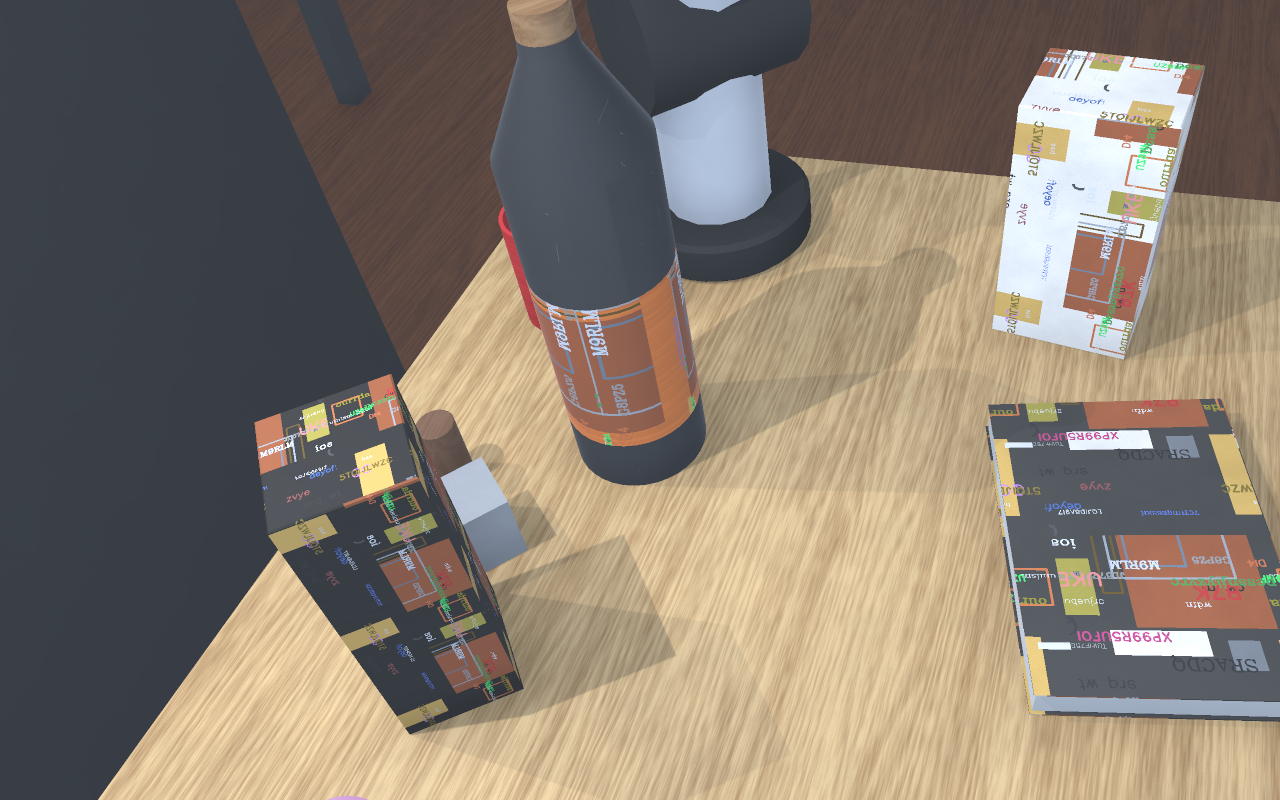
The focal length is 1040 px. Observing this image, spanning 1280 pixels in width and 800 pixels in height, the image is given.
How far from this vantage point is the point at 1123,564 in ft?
1.843

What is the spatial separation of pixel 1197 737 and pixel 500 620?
370mm

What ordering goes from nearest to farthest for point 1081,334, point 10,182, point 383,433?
1. point 383,433
2. point 1081,334
3. point 10,182

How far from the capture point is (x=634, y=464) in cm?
66.4

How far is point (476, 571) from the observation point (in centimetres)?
56.6

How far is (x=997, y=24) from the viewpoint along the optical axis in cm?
214.1

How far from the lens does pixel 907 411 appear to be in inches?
27.02

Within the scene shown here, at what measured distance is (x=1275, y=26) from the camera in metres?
1.980

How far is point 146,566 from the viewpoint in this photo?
1.055m

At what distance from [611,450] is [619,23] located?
282 millimetres

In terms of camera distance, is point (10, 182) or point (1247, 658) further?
point (10, 182)

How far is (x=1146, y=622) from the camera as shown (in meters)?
0.537

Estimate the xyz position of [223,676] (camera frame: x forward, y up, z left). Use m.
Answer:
(0.630, -0.167, 0.252)

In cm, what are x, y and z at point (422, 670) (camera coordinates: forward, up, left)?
(54.7, -14.2, 11.4)

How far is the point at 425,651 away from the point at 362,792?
0.316ft

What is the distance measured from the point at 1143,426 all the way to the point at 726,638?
0.280m

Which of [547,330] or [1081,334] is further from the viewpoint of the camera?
[1081,334]
